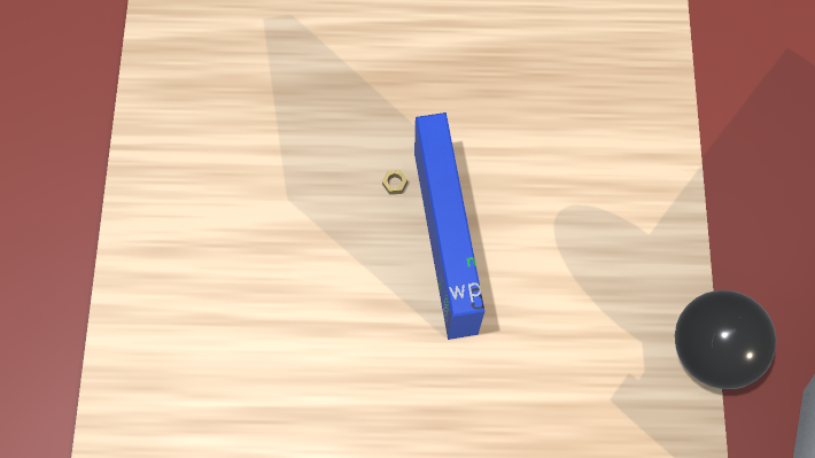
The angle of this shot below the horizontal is 72 degrees.
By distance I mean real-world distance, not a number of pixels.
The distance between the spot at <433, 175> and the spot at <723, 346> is 13.2 cm.
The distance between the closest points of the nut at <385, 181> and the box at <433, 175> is 0.5 cm.
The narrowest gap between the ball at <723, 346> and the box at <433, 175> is 7.9 cm.
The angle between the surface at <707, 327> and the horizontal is 35 degrees.
